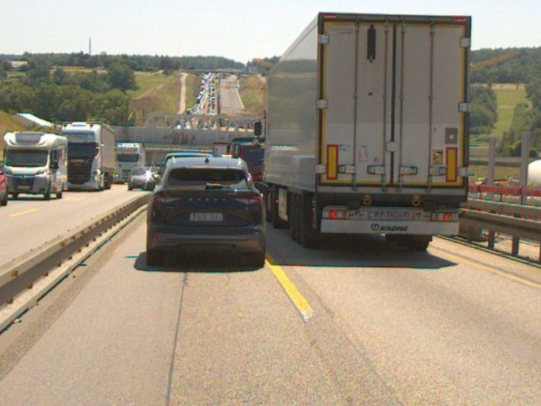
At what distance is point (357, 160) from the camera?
2133 centimetres

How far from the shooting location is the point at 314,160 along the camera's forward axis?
21.4 m

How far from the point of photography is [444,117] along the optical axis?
2140cm

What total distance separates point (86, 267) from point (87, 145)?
2405 inches

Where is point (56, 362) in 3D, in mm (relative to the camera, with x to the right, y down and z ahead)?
(-1643, 1167, 9827)

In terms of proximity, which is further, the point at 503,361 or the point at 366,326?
the point at 366,326

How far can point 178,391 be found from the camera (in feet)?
28.6

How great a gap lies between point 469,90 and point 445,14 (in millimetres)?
1268

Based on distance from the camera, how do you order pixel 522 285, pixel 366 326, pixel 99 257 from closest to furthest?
pixel 366 326, pixel 522 285, pixel 99 257

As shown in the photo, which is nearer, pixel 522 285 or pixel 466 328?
pixel 466 328

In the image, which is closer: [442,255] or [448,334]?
[448,334]

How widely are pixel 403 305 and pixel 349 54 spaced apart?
7711mm

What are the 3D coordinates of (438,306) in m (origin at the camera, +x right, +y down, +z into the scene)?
(1.86, 1.09, 14.40)

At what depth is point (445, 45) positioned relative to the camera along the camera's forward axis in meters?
21.4

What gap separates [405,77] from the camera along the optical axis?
21325 millimetres

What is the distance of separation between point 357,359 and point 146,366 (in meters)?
1.70

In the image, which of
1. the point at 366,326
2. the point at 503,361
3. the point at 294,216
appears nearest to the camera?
the point at 503,361

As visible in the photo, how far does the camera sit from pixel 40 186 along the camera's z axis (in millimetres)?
53539

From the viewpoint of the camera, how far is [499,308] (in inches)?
562

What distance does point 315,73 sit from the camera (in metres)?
22.5

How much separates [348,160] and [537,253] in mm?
4982

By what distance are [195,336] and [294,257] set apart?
10.0 m

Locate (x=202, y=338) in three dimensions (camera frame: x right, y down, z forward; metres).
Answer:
(-0.59, 1.13, 11.24)
